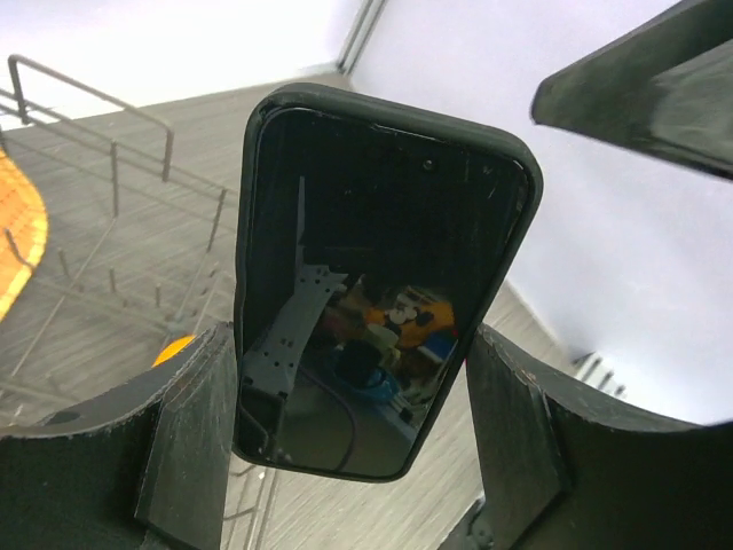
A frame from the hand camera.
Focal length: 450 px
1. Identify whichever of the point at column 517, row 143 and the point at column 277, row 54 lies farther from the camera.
point at column 277, row 54
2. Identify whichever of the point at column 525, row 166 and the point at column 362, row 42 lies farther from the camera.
point at column 362, row 42
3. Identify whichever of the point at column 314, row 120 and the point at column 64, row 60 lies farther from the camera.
point at column 64, row 60
